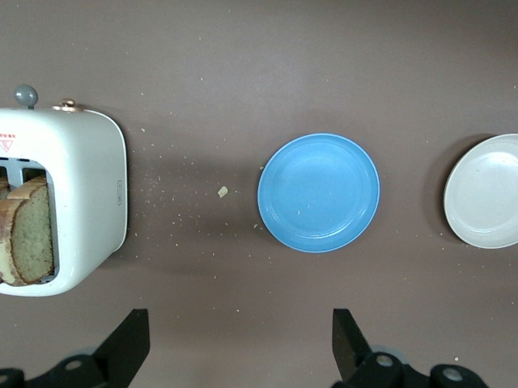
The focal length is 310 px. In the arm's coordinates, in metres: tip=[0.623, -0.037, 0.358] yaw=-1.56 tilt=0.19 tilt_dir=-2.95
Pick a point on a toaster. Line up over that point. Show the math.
Toaster: pixel (69, 143)
Where the gripper would land: (247, 176)
Error right in the picture ≈ -0.195 m
Error up in the picture ≈ 0.073 m
Picture right, in the arm's axes = (cos(yaw), sin(yaw)) = (cos(-1.56), sin(-1.56)) = (0.011, -1.000)
Picture up, in the arm's axes = (-sin(yaw), cos(yaw)) = (1.000, 0.011)
Move = error right × picture right + error up × picture up = -0.195 × (0.011, -1.000) + 0.073 × (1.000, 0.011) = (0.071, 0.196) m
Target = tip + move = (0.623, -0.037) + (0.071, 0.196) = (0.694, 0.159) m
Distance to move = √(0.071² + 0.196²) = 0.208 m
Lined up before the move (within 0.02 m)? 0.208 ≥ 0.02, so no
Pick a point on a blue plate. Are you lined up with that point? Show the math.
Blue plate: pixel (319, 183)
Where the gripper would land: (247, 176)
Error right in the picture ≈ 0.118 m
Error up in the picture ≈ -0.014 m
Picture right, in the arm's axes = (cos(yaw), sin(yaw)) = (cos(-1.56), sin(-1.56)) = (0.011, -1.000)
Picture up, in the arm's axes = (-sin(yaw), cos(yaw)) = (1.000, 0.011)
Move = error right × picture right + error up × picture up = 0.118 × (0.011, -1.000) + (-0.014) × (1.000, 0.011) = (-0.013, -0.118) m
Target = tip + move = (0.623, -0.037) + (-0.013, -0.118) = (0.610, -0.155) m
Distance to move = √((-0.013)² + (-0.118)²) = 0.119 m
Lined up (within 0.02 m)? 0.119 ≥ 0.02, so no
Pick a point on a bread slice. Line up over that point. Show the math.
Bread slice: pixel (26, 236)
Where the gripper would land: (247, 176)
Error right in the picture ≈ -0.229 m
Error up in the picture ≈ -0.017 m
Picture right, in the arm's axes = (cos(yaw), sin(yaw)) = (cos(-1.56), sin(-1.56)) = (0.011, -1.000)
Picture up, in the arm's axes = (-sin(yaw), cos(yaw)) = (1.000, 0.011)
Move = error right × picture right + error up × picture up = -0.229 × (0.011, -1.000) + (-0.017) × (1.000, 0.011) = (-0.020, 0.229) m
Target = tip + move = (0.623, -0.037) + (-0.020, 0.229) = (0.603, 0.192) m
Distance to move = √((-0.020)² + 0.229²) = 0.230 m
Lined up before the move (within 0.02 m)? 0.230 ≥ 0.02, so no
